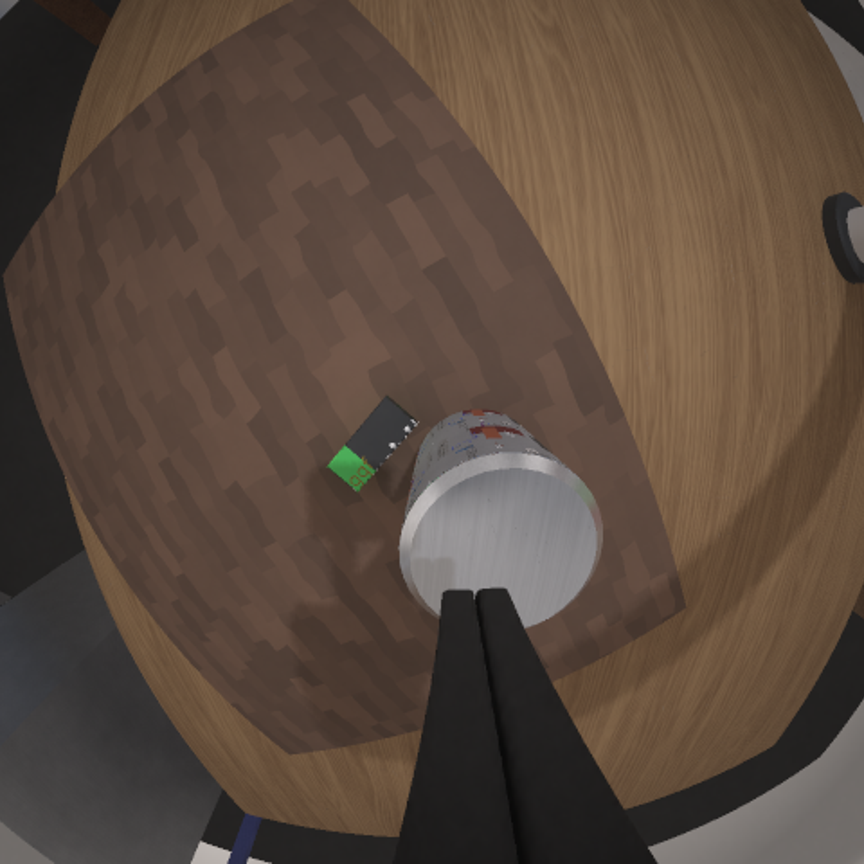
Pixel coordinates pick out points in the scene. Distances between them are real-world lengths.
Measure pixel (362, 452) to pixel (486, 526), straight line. Approx. 11.8 centimeters
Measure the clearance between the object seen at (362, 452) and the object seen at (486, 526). Approx. 0.9 centimeters
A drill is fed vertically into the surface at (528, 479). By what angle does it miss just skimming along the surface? Approx. 89 degrees
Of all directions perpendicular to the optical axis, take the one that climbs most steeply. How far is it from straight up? Approx. 79 degrees
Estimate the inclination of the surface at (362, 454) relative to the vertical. Approx. 90 degrees
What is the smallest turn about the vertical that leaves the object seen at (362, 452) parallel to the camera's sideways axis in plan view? Approx. 49 degrees
